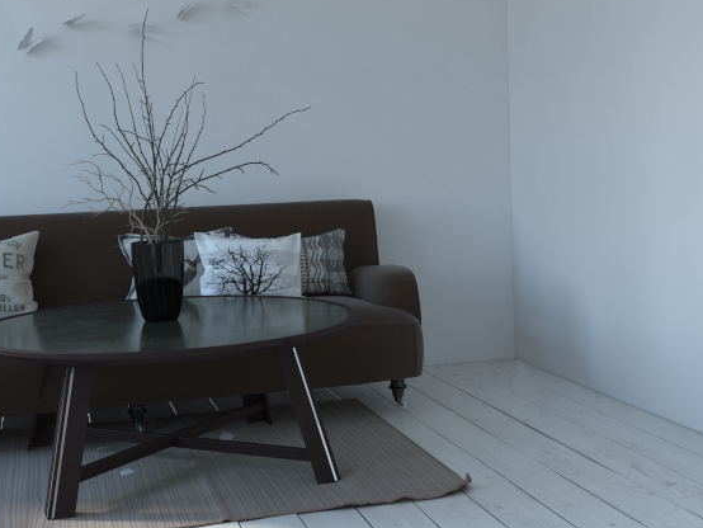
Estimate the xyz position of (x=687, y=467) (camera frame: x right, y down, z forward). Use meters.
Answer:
(1.07, 0.65, 3.63)

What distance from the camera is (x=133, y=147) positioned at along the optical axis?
502 cm

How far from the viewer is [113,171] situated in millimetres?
5009

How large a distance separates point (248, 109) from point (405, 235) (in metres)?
0.96

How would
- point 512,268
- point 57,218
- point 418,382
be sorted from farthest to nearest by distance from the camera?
1. point 512,268
2. point 418,382
3. point 57,218

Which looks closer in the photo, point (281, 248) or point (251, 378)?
point (251, 378)

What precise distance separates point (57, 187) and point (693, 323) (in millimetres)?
2731

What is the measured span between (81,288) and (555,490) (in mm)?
2246

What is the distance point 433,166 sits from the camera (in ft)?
17.8

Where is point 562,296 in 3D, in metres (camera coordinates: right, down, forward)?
(0.95, 0.14, 5.06)

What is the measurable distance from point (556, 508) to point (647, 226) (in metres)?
1.45

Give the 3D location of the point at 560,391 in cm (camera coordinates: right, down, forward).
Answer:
(89, 54, 482)

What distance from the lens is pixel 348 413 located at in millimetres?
4539

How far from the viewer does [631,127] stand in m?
4.39

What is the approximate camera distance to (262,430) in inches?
169

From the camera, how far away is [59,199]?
4955 millimetres

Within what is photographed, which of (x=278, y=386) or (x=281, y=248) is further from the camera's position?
(x=281, y=248)

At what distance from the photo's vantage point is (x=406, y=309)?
4.58 meters

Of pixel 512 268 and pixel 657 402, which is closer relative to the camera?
pixel 657 402

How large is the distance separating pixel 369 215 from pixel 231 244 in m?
0.75

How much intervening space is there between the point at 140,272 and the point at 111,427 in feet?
3.13

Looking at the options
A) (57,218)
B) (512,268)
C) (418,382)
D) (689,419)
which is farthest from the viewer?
(512,268)

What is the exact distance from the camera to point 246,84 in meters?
5.14
